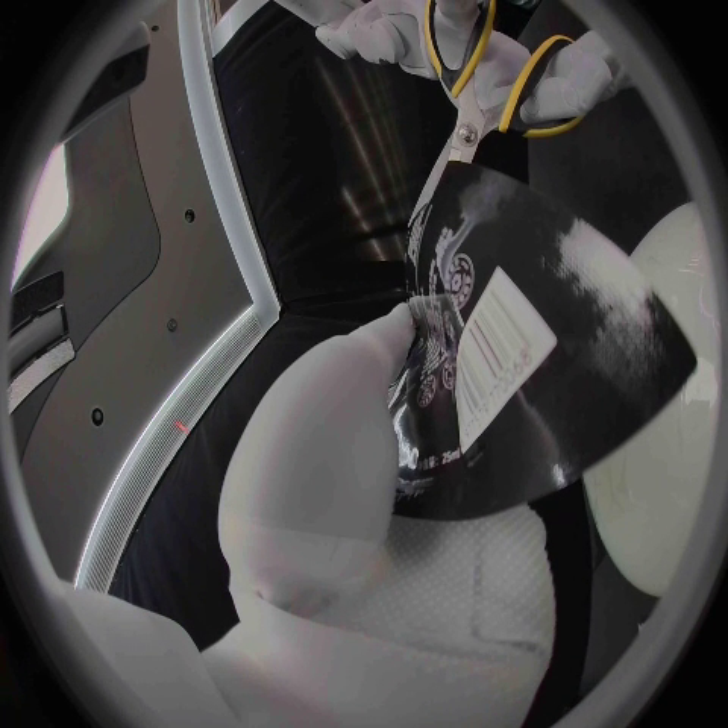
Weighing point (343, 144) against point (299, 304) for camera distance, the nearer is point (343, 144).
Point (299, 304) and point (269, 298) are 1 ft apart.
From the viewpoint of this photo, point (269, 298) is 5 ft away.
